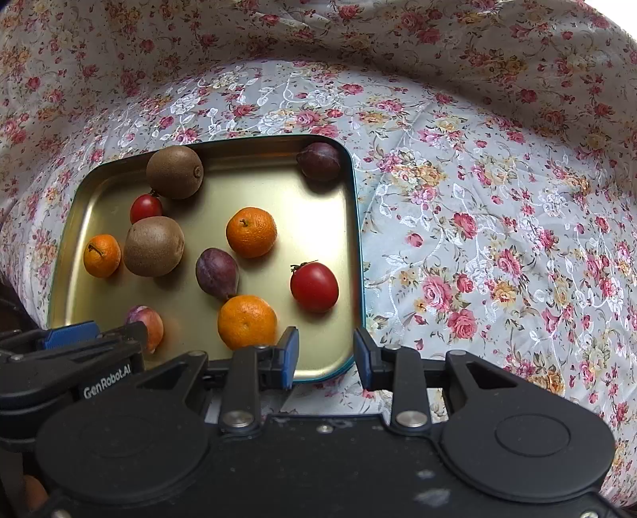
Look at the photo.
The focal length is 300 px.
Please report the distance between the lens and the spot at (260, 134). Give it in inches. Roughly 11.8 inches from the viewpoint.
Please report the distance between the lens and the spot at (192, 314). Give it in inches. Roughly 9.2 inches from the viewpoint.
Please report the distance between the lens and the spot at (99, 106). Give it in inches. Roughly 14.1 inches from the viewpoint.
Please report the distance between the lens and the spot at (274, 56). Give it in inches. Roughly 14.4 inches from the viewpoint.
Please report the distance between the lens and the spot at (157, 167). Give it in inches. Roughly 9.2 inches from the viewpoint.
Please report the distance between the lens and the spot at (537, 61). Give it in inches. Roughly 9.3 inches from the viewpoint.
